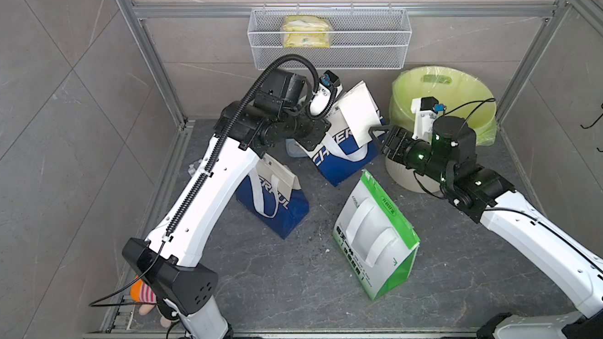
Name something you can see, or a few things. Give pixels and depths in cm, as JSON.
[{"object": "yellow wet wipes pack", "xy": [299, 31], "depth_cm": 88.8}]
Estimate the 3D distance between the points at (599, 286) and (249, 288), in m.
0.71
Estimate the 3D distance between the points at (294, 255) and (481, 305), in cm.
48.7
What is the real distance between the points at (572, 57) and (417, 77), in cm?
42.3
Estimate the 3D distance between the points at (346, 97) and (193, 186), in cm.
37.7
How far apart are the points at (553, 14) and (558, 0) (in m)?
0.04
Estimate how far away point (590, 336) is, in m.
0.42
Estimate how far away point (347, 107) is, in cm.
71.4
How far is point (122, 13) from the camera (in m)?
0.92
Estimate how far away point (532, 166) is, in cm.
111.0
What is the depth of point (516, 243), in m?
0.50
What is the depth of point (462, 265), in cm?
89.1
